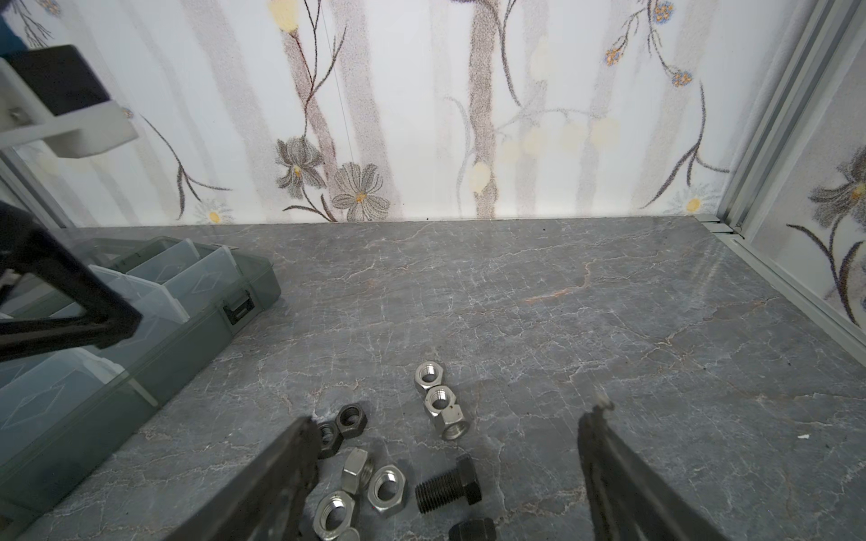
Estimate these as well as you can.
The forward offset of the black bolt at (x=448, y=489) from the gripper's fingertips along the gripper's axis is 0.051 m.
